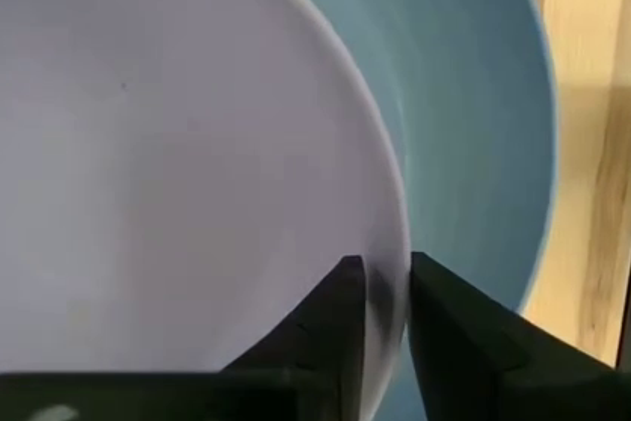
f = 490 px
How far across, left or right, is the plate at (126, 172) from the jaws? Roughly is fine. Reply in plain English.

0.07 m to the left, approximately.

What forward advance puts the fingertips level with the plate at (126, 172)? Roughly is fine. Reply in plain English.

Close to 0.04 m.

